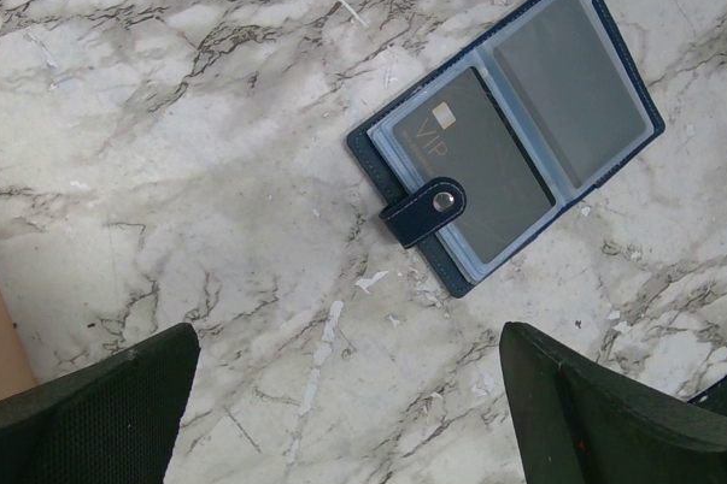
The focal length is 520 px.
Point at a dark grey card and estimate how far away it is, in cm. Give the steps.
Pixel: (456, 136)
Opposite edges: (430, 96), (524, 232)
Span in pixels = sqrt((524 - 430)^2 + (232 - 96)^2) = 165 px
Physical span: about 8.5 cm
Distance = focal length * physical span / span in pixels = 520 * 8.5 / 165 = 26.8 cm
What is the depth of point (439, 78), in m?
0.253
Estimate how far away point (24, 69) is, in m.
0.215
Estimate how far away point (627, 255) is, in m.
0.308
